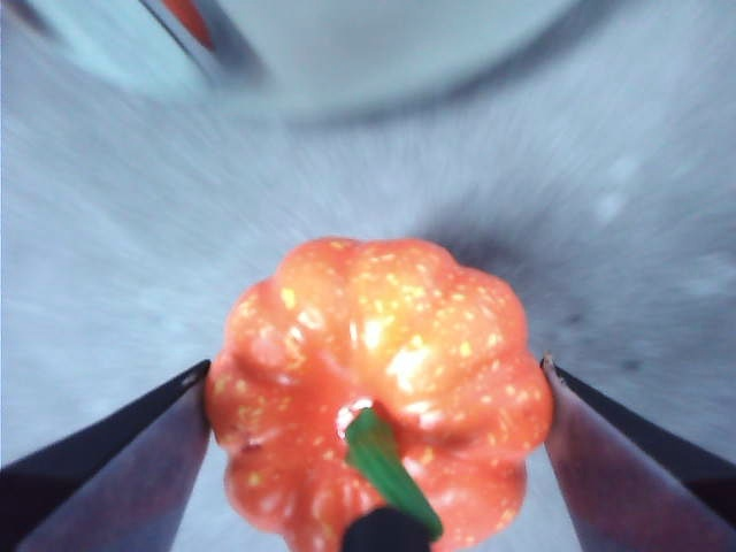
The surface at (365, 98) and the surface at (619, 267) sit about 10.7 cm from each other.
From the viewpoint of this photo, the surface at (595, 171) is 19.0 cm away.
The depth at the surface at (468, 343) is 10.1 cm.
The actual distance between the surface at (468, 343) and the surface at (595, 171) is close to 11.9 cm.
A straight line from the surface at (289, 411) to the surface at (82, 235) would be 15.2 cm long.
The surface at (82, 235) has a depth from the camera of 21.1 cm.
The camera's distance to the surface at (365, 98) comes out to 16.3 cm.
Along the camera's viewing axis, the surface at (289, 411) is 10.7 cm out.
